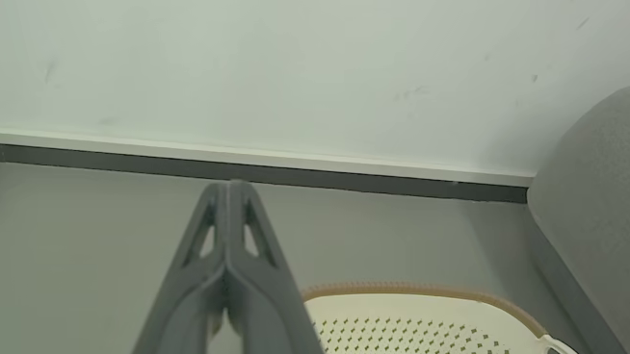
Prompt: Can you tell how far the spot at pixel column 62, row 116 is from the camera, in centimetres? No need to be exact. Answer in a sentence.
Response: In this image, the depth of the spot at pixel column 62, row 116 is roughly 70 cm.

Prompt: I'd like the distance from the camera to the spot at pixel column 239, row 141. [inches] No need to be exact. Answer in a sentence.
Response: Along the camera's viewing axis, the spot at pixel column 239, row 141 is 31 in out.

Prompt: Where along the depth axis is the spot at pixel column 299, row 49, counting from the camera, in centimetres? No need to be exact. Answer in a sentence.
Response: The camera is separated from the spot at pixel column 299, row 49 by 71 cm.

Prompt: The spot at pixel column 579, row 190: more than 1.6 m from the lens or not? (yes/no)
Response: no

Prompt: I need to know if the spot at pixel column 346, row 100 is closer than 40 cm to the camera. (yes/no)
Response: no

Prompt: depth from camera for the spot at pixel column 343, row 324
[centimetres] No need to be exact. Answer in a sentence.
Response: The spot at pixel column 343, row 324 sits 55 cm from the camera.

